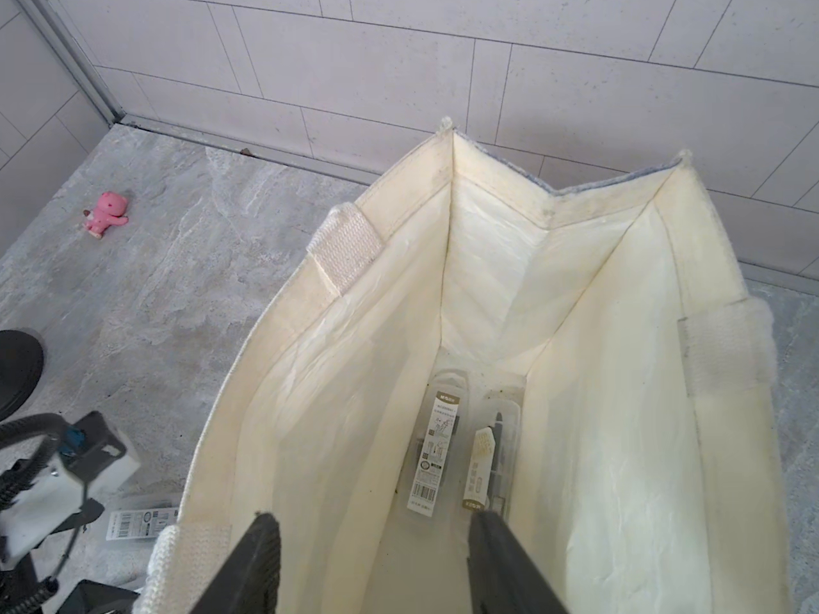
Prompt: Tool tip moves 600 millimeters along its heading. Still short of the canvas bag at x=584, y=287 afterwards? (Y/N)
Response: N

Prompt: left or right of the jaws: the canvas bag
Response: right

